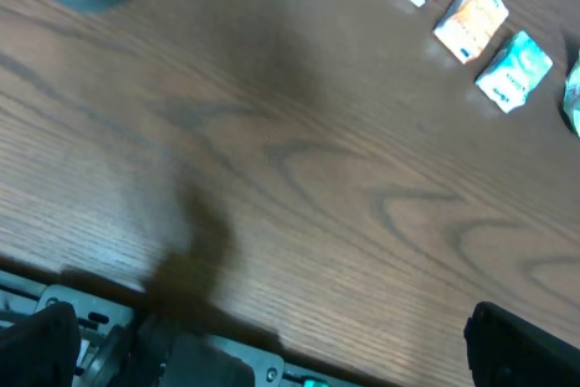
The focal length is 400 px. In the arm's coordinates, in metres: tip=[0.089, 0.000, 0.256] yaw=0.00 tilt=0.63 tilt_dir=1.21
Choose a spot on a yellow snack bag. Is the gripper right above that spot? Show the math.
Yellow snack bag: pixel (466, 29)
Spot straight below the gripper: (189, 260)
Gap right in the image ≈ 0.277 m
Gap up in the image ≈ 0.242 m
Image right, in the arm's axes = (cos(yaw), sin(yaw)) = (cos(0.00), sin(0.00)) = (1.000, 0.000)
Image up, in the arm's axes = (-sin(yaw), cos(yaw)) = (0.000, 1.000)
Move = gap right · image right + gap up · image up = 0.277 · (1.000, 0.000) + 0.242 · (0.000, 1.000) = (0.277, 0.242) m
Target = tip + move = (0.089, 0.000) + (0.277, 0.242) = (0.366, 0.242) m
Length of the move = √(0.277² + 0.242²) = 0.368 m
Lined up (within 0.02 m)? 0.368 ≥ 0.02, so no
